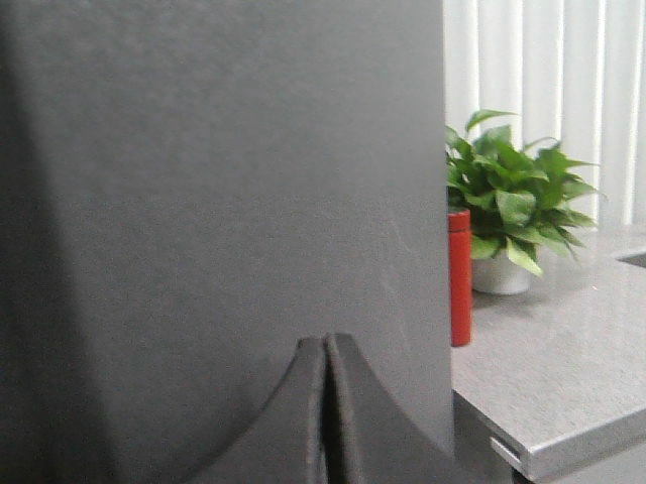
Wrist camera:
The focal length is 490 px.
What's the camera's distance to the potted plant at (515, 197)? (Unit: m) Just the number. 0.927
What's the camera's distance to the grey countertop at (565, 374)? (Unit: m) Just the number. 0.745
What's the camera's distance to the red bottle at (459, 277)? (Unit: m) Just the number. 0.829
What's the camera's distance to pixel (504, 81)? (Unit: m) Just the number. 1.301
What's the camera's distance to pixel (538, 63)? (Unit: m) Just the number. 1.323
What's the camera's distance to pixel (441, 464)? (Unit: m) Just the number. 0.066
